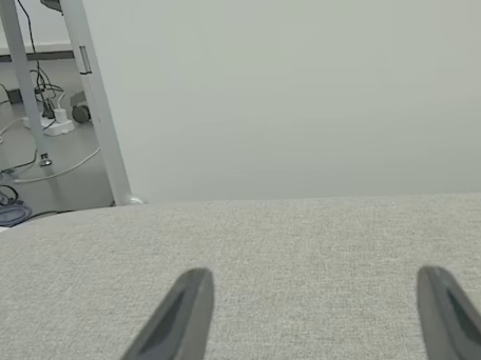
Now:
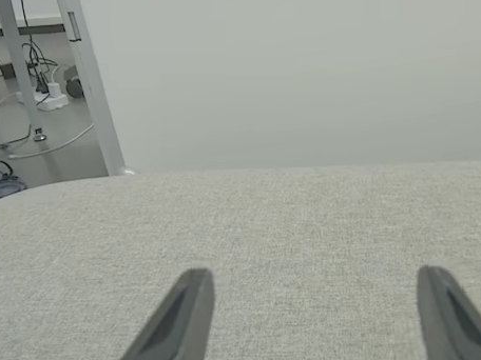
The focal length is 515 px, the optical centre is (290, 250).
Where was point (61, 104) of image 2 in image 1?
[67, 130]
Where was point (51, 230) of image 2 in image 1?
[62, 260]
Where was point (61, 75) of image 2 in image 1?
[67, 101]
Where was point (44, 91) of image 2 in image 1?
[51, 116]
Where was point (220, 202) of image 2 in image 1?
[227, 234]
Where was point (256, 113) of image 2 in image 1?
[260, 143]
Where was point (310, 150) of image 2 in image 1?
[313, 179]
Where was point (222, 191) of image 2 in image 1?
[228, 222]
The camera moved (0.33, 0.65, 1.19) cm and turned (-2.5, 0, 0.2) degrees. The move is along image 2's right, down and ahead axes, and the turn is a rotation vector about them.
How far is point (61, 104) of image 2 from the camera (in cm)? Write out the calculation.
Match in image 1: (67, 130)
Lens distortion: small
With the camera's turn undone = (67, 130) rotated by (2.5, 0, -0.2) degrees = (64, 107)
Disparity in x = 64 - 61 = 3 px, too small to triangulate
Depth by eye ~ 190.2 cm
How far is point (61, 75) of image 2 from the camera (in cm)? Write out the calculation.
Match in image 1: (67, 101)
Lens distortion: small
With the camera's turn undone = (67, 101) rotated by (2.5, 0, -0.2) degrees = (63, 77)
Disparity in x = 63 - 61 = 2 px, too small to triangulate
Depth by eye ~ 209.7 cm
